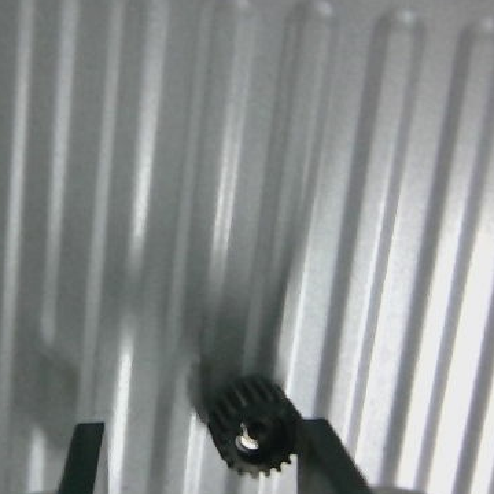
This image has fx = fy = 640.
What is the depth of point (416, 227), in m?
0.16
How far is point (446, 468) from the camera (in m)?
0.17
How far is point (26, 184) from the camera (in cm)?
15.2
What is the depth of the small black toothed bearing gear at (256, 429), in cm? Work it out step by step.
True span ≈ 2.2 cm
Edges: (225, 387), (281, 463)
Span in pixels = √((281 − 225)² + (463 − 387)²) = 94 px
Depth = focal length × true span / span in pixels = 640 × 2.2 / 94 = 15.0 cm
